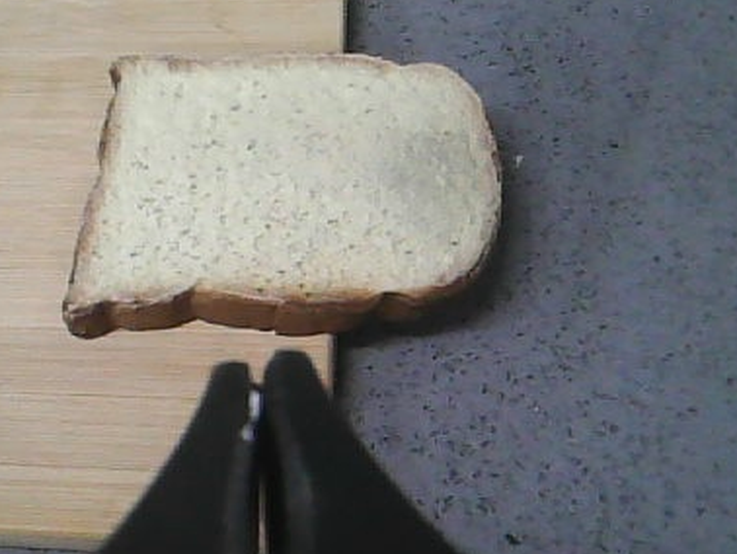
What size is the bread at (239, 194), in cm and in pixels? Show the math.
Real span ≈ 13.5 cm
Opposite edges: (91, 196), (500, 193)
Span in the image = √((500 − 91)² + (196 − 193)²) = 409 px
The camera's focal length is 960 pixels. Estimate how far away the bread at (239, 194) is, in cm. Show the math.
Distance from the camera = focal length × real span / span in the image = 960 × 13.5 / 409 = 31.7 cm
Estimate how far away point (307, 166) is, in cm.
32.5
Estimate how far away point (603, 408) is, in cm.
29.6
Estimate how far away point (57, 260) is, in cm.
33.1
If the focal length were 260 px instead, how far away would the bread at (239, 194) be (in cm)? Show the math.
Distance from the camera = focal length × real span / span in the image = 260 × 13.5 / 409 = 8.6 cm
